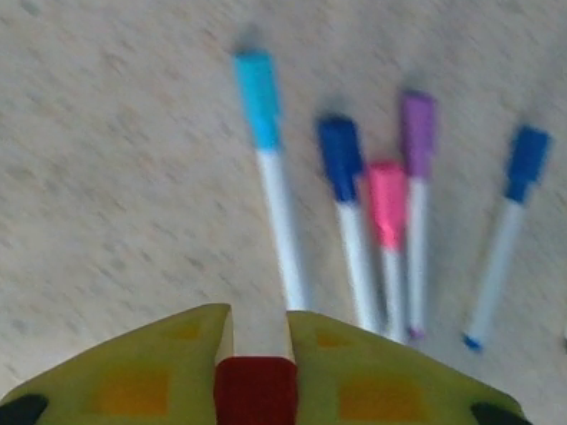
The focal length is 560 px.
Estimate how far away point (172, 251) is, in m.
0.200
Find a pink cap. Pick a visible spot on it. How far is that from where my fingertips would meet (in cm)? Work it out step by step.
Where the fingertips would meet: at (256, 339), depth ≈ 9.3 cm
Pink cap: at (387, 179), depth ≈ 22.2 cm
Forward = object depth − fingertip depth = 22.2 − 9.3 = 12.9 cm
Right of the fingertips ≈ 5.4 cm
Down from the fingertips ≈ -1.7 cm
Total distance = √(forward² + right² + down²) = √(12.9² + 5.4² + (-1.7)²) = 14.1 cm
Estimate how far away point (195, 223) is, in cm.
20.2
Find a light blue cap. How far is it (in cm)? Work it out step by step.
Position in the image: (254, 65)
Edges: (251, 52), (267, 148)
Apparent span = √((267 − 251)² + (148 − 52)²) = 97 px
Physical span ≈ 3.5 cm
Distance from the camera = focal length × physical span / apparent span = 560 × 3.5 / 97 = 20.2 cm
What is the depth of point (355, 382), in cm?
6.8
